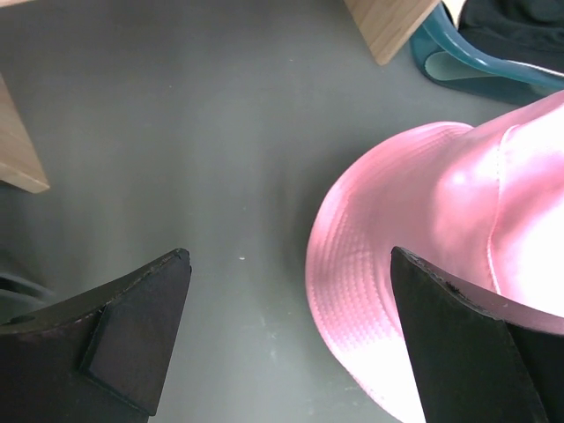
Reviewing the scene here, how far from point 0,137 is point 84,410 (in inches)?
10.71

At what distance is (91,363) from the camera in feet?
0.252

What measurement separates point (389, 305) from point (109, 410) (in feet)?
0.563

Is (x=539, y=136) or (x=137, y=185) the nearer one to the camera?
(x=539, y=136)

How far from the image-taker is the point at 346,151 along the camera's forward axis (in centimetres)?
38.0

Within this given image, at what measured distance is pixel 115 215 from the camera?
0.319 meters

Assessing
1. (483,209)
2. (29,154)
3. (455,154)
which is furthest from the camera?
(29,154)

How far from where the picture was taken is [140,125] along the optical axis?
33.8cm

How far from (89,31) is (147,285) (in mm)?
350

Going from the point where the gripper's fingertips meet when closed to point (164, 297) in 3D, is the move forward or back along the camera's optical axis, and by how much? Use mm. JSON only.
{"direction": "back", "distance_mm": 29}

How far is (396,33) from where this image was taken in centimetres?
36.3

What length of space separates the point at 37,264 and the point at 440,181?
32.8 cm

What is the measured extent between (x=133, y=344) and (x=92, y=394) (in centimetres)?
2.0

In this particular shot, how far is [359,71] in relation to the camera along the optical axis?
40.1 centimetres

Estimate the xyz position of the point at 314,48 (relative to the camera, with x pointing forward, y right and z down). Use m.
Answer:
(0.394, 0.032, -0.187)

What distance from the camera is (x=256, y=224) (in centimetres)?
34.5

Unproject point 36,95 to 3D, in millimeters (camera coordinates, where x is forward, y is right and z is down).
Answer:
(323, -237, -111)

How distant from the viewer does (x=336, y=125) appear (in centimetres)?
38.3

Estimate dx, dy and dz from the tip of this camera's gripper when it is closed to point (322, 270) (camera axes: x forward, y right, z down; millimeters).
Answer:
(108, 26, 24)

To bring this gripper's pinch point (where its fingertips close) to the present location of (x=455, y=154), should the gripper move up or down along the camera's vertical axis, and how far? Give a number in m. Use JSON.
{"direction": "up", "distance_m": 0.049}

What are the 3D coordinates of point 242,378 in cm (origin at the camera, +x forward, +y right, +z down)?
(31.8, -4.1, 15.5)

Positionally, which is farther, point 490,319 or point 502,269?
point 502,269

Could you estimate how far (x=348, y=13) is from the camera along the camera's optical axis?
412mm

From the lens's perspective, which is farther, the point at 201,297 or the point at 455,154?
the point at 201,297

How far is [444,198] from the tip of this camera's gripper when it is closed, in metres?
0.087

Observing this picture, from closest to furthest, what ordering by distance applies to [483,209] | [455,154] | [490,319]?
[490,319] < [483,209] < [455,154]

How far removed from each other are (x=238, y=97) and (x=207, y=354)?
258 mm
